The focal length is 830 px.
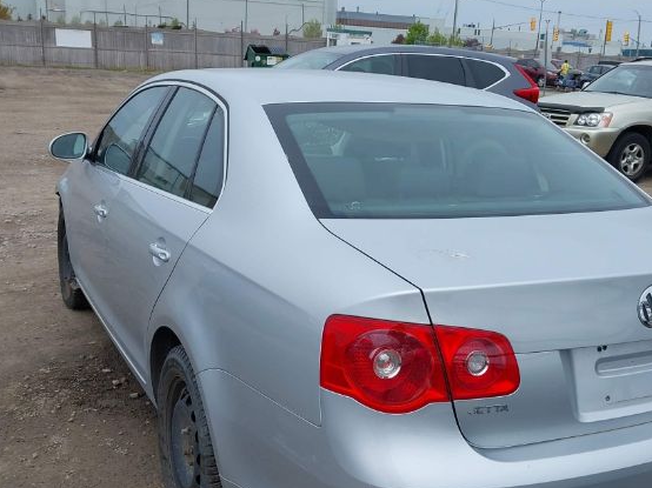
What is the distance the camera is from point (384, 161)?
3014 millimetres

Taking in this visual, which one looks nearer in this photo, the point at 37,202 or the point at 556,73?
the point at 37,202

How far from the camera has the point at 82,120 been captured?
63.7ft

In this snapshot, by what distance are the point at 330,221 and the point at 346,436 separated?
72cm

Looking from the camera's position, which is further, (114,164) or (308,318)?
(114,164)

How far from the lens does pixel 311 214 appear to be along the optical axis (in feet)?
8.43

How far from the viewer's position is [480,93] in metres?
3.90

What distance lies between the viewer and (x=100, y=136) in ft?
15.3

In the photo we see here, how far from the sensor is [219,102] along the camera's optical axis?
3.32 metres

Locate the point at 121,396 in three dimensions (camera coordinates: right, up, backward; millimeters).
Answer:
(-1059, -796, -4319)

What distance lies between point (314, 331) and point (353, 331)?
0.40 feet

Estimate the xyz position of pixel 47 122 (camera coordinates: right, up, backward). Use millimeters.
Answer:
(-6014, 2613, -18355)

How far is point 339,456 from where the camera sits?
2.08 metres

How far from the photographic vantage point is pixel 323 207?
2.62 meters

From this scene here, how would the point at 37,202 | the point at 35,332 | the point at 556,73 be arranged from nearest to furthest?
the point at 35,332 < the point at 37,202 < the point at 556,73

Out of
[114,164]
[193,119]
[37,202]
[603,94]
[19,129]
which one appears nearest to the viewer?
[193,119]

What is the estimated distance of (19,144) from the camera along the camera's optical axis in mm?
14434

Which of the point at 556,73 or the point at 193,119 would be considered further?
the point at 556,73

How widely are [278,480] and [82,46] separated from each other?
4313cm

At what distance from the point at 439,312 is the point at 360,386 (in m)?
0.27

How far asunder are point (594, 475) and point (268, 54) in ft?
69.4

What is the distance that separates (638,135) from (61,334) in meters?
9.29

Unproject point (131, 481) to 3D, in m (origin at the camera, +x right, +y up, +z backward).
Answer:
(-0.82, -1.01, -3.50)
